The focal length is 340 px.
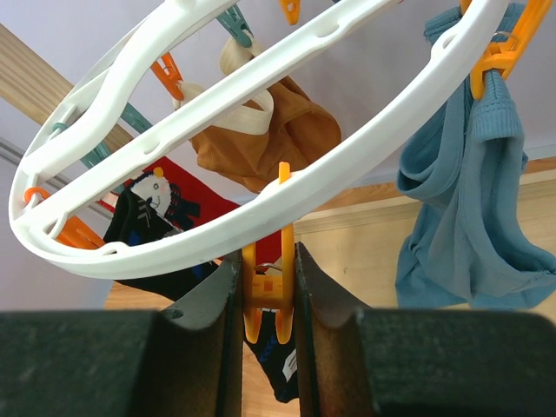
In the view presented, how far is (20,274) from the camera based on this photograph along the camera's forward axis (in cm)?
75.4

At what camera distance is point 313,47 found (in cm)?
15.3

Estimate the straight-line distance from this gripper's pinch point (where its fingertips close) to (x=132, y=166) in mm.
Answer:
90

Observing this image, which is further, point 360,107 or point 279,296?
point 360,107

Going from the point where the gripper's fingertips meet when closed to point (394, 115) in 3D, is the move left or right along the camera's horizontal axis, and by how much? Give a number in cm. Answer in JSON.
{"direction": "right", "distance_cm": 3.8}

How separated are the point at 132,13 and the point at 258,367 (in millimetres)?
578

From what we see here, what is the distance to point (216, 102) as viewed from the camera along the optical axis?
170 millimetres

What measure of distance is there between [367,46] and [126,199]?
367mm

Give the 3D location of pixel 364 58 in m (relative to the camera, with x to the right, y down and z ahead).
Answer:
(0.126, -0.208, 0.469)

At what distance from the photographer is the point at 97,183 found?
18.5 cm

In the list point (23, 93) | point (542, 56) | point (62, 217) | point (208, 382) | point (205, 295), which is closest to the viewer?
point (208, 382)

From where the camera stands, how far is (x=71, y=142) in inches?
8.68

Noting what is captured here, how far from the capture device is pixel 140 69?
0.700 ft

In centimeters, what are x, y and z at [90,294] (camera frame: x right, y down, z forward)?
(-48.7, 23.3, 88.5)

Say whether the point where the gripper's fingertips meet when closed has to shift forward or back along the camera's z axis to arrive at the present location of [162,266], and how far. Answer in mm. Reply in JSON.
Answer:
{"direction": "back", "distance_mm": 33}

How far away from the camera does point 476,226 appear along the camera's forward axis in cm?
25.9

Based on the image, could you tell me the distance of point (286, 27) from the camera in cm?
44.1

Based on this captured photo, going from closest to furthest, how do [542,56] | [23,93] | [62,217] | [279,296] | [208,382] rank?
[208,382]
[279,296]
[62,217]
[23,93]
[542,56]

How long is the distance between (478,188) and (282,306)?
19.2 centimetres

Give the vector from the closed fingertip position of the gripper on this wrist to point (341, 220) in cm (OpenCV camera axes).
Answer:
(12.6, 0.4, 47.2)

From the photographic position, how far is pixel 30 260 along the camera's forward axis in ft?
2.55

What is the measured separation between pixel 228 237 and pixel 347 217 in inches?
20.69

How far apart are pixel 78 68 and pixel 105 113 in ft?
1.40

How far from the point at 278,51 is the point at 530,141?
56.6cm

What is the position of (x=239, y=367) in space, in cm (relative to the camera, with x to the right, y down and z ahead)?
(-1.2, 5.4, 11.2)

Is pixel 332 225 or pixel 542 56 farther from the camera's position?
pixel 332 225
